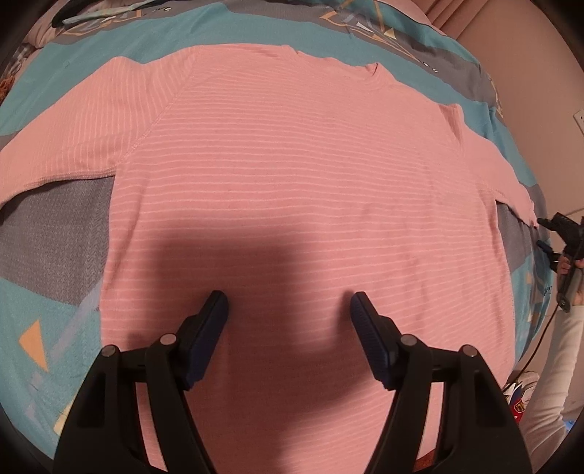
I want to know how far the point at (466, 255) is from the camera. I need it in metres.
Looks like 0.162 m.

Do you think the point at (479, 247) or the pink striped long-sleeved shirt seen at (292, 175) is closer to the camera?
The pink striped long-sleeved shirt seen at (292, 175), it seems.

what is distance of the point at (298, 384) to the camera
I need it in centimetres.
Roughly 10.0 cm.

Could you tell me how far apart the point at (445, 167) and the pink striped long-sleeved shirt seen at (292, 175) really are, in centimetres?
Estimated: 17.1 cm.

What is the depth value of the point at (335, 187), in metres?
Roughly 0.139 m from the viewpoint.

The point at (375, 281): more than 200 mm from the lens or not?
no

